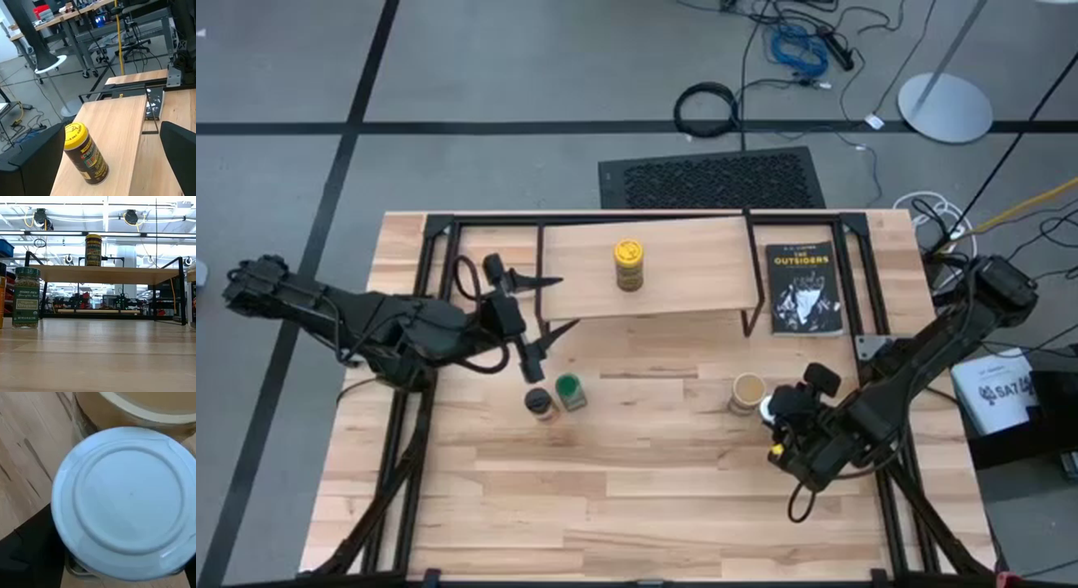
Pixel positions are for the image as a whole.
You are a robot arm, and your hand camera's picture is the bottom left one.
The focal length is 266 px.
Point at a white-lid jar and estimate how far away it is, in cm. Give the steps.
Pixel: (131, 501)
Edges: (131, 427), (131, 580)
Size in pixels = 580 − 427 = 153 px
Physical size ≈ 4.2 cm
Distance from the camera = focal length × physical size / size in pixels = 266 × 4.2 / 153 = 7.3 cm
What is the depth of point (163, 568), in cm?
6.8
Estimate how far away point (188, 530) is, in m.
0.07
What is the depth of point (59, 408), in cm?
19.5
